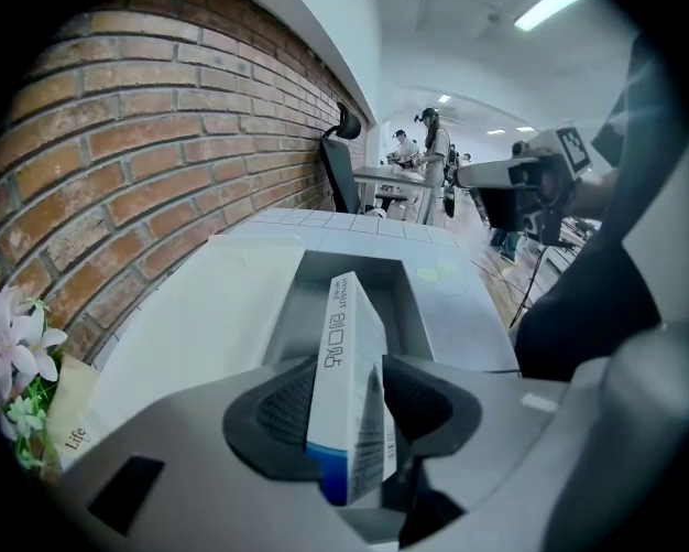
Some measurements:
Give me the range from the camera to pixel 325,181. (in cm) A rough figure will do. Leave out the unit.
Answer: 99
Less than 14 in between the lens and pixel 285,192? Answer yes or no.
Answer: no
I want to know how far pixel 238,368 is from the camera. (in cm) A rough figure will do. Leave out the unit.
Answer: 9
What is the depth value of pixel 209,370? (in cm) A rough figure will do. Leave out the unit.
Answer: 9
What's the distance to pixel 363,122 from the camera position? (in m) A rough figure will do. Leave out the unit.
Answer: 1.66
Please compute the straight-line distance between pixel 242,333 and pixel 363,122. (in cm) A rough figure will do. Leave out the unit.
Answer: 255
